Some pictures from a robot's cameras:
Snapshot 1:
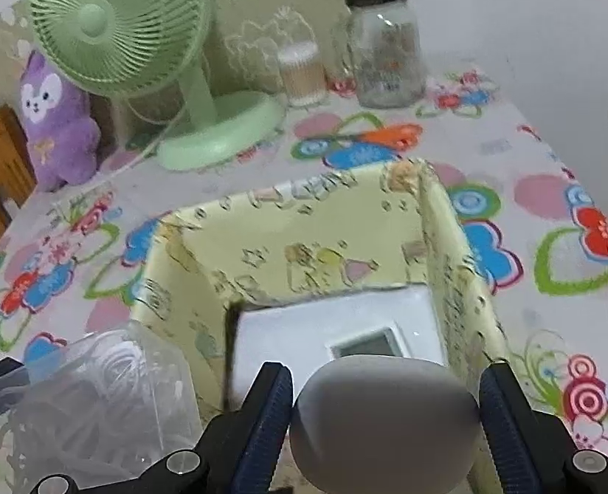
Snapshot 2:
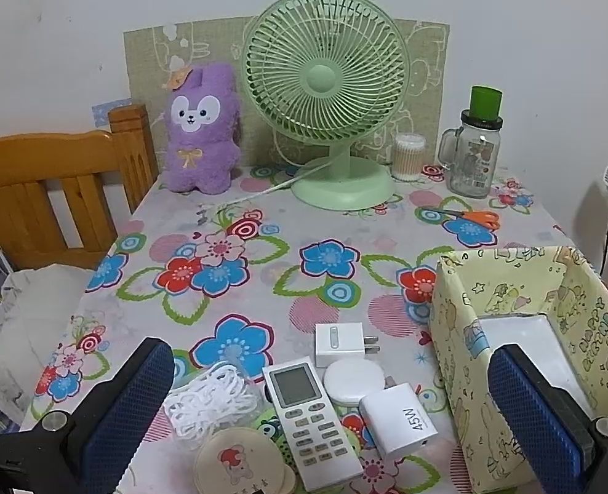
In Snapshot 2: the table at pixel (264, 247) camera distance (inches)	19.8
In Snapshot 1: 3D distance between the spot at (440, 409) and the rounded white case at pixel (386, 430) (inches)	0.6
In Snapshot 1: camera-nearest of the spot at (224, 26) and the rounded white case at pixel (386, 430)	rounded white case at pixel (386, 430)
